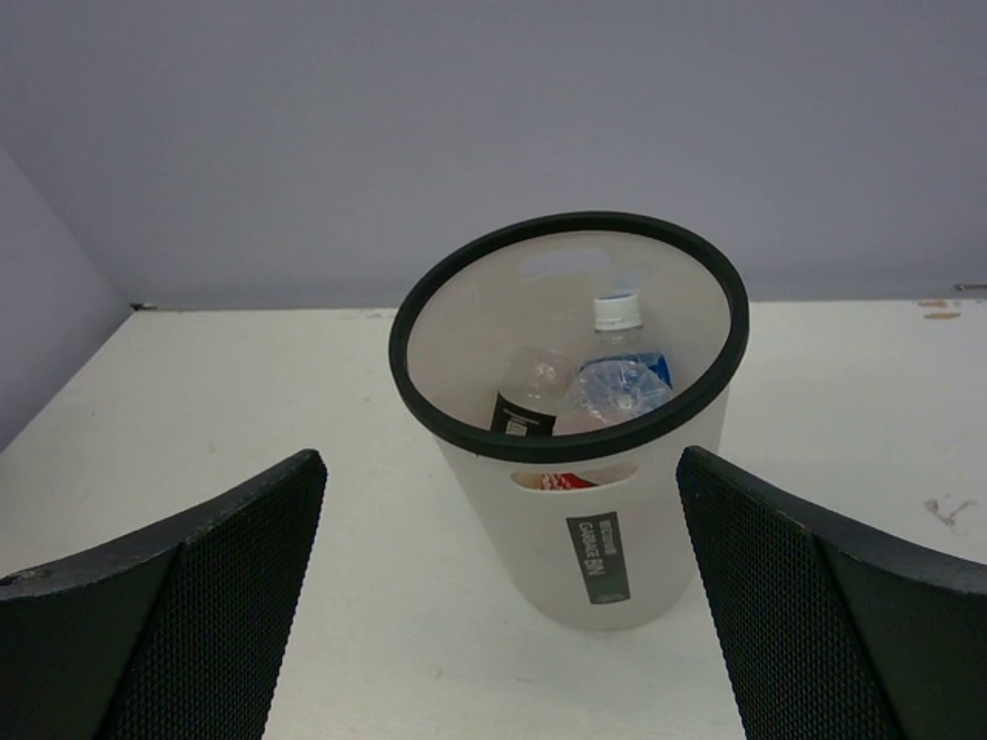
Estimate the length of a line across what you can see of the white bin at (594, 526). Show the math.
True size ≈ 17.4 cm
Edge pixels: (394, 372), (715, 446)
Size in the image = √((715 - 394)² + (446 - 372)²) = 329 px
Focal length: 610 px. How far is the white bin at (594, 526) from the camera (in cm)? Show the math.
Distance from the camera = focal length · true size / size in the image = 610 · 17.4 / 329 = 32.3 cm
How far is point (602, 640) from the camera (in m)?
0.444
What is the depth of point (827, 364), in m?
0.584
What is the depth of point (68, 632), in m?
0.063
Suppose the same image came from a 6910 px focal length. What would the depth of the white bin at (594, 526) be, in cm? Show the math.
Distance from the camera = focal length · true size / size in the image = 6910 · 17.4 / 329 = 365.5 cm
